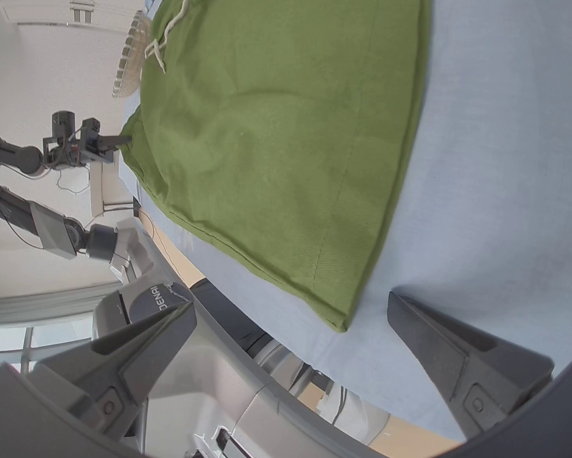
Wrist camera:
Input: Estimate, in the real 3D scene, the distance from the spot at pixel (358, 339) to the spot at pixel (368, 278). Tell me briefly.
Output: It's about 36 millimetres.
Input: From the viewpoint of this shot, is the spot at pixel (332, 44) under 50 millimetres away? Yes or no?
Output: No.
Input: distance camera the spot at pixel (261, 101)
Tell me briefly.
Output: Looks like 113 millimetres.
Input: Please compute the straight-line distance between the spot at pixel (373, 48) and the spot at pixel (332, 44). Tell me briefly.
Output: ~23 millimetres
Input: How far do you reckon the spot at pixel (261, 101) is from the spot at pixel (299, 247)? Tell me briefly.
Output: Around 90 millimetres, point to point.
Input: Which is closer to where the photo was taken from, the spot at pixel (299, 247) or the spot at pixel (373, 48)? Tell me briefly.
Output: Going with the spot at pixel (373, 48).
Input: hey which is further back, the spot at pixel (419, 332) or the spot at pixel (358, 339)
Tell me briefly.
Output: That would be the spot at pixel (358, 339).
